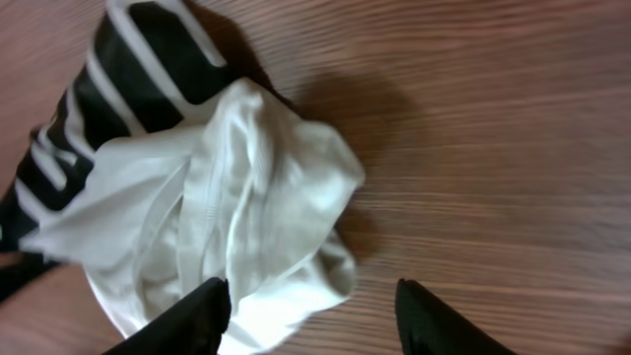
The white fabric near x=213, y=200 — depth, in cm?
=> 16.4 cm
Should the hand be moved left or right to match up with the white fabric?
=> left
